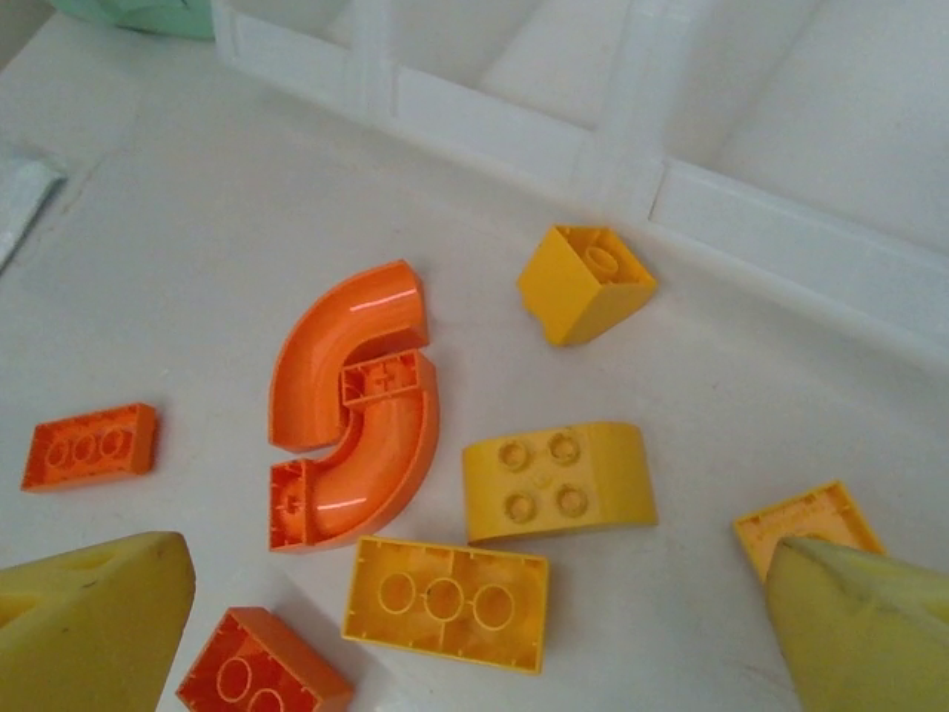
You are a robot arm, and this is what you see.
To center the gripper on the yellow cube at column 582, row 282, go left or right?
Right

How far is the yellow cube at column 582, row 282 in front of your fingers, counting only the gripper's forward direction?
11.6 cm

